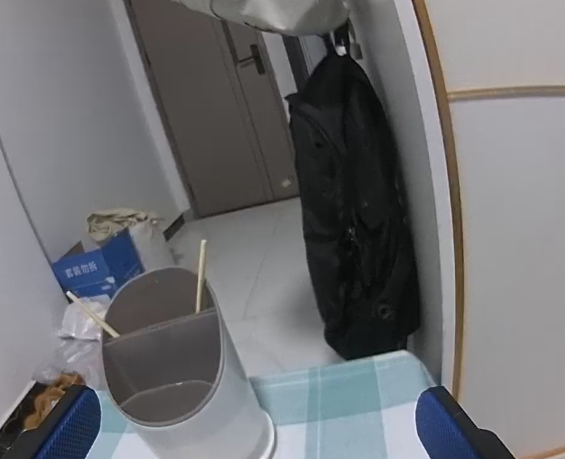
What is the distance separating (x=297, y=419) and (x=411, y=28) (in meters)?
0.365

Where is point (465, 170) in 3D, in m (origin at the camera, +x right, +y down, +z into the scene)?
(0.158, -0.055, 0.301)

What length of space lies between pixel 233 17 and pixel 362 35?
0.609ft

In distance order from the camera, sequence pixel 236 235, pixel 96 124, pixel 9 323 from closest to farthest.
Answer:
pixel 9 323 → pixel 96 124 → pixel 236 235

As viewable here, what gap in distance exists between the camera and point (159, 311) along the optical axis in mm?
316

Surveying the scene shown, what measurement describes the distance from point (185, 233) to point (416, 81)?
7.721 feet

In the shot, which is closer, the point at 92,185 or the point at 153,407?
the point at 153,407

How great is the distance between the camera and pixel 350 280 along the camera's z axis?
51.0 centimetres

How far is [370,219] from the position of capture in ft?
1.556

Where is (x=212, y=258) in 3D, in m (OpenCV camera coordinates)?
(-0.364, 0.148, 1.952)

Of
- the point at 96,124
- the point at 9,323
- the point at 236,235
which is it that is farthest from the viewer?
the point at 236,235

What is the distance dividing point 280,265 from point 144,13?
2015 millimetres

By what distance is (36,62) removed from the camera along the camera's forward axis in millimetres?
1411

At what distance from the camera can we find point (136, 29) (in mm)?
2258

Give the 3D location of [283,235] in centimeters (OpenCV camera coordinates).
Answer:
(0.7, 2.9, 201.6)

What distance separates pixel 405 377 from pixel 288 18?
0.404m

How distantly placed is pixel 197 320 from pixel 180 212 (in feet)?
8.253

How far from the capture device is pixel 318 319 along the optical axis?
120.9 cm

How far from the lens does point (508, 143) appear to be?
11.30 inches

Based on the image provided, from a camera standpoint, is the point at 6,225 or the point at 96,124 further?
the point at 96,124

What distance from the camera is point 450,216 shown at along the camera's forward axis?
0.318 meters

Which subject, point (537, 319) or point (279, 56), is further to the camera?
point (279, 56)

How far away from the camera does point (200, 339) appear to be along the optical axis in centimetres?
28.7
